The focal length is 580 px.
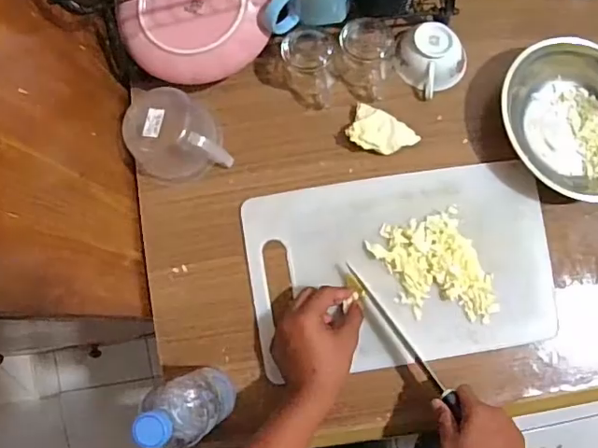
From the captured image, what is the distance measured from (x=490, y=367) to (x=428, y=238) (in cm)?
17.6

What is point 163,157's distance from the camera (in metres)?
0.71

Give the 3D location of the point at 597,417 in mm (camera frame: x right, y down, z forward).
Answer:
(779, 474, 1281)

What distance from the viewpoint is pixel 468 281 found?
2.157 ft

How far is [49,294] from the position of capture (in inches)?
18.12

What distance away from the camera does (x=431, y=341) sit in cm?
65.4

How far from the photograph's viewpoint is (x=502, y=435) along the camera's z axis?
0.54 meters

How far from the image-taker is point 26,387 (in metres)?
1.37

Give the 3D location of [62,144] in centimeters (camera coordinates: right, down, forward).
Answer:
(-23.8, -8.8, 54.6)

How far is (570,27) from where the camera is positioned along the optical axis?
0.73m

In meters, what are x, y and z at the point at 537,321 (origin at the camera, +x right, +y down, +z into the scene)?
(0.293, 0.112, 0.656)

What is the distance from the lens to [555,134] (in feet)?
2.29

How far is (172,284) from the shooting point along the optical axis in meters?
0.70
